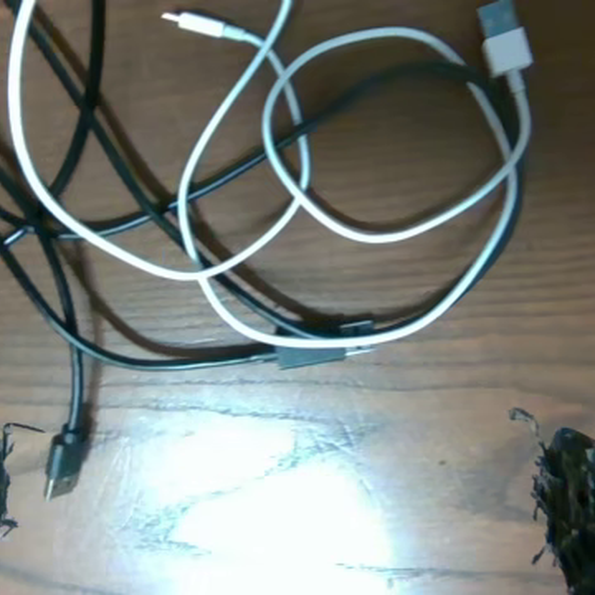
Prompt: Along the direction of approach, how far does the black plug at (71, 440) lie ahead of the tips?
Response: 110 mm

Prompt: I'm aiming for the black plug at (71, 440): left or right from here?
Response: Left

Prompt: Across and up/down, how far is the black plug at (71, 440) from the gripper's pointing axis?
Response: Left by 81 mm; down by 80 mm

